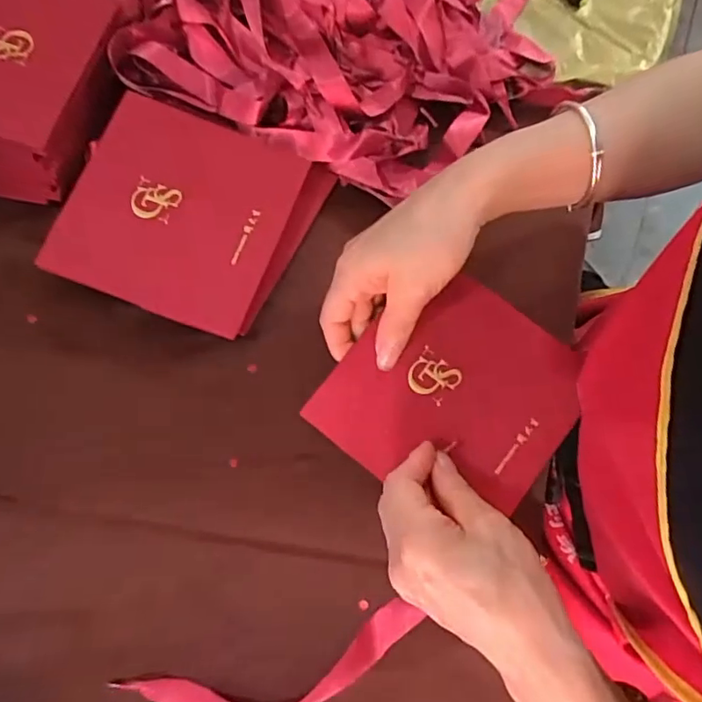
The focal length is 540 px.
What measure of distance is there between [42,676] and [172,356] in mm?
200

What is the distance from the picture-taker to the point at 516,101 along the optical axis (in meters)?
0.430

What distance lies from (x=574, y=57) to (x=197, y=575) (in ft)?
1.558

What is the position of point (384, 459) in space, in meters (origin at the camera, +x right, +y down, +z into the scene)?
(0.020, 0.066, 0.329)

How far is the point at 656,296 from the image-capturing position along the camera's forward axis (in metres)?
0.223

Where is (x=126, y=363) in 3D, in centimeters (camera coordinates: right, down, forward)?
(-15.1, 0.8, 36.5)

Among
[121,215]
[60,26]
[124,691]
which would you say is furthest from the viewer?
[60,26]

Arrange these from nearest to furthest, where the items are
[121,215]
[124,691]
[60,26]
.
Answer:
[124,691]
[121,215]
[60,26]

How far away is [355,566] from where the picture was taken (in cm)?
33.3

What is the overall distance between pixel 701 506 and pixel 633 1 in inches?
18.08

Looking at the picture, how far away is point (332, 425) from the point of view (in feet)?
1.085

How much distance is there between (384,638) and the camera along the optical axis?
0.315 meters

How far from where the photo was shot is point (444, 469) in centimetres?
30.4

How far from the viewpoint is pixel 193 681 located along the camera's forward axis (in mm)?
311

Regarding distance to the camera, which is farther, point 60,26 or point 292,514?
point 60,26

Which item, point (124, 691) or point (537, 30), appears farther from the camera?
point (537, 30)

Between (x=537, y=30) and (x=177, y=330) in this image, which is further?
(x=537, y=30)

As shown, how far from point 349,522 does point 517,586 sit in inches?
4.90

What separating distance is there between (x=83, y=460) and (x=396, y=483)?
20.6 cm

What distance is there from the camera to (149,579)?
0.332 metres

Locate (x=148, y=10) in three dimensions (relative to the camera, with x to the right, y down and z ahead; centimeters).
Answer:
(-16.0, -27.0, 42.8)

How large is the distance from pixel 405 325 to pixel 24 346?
261mm

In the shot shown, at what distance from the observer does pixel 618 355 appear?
24.8cm
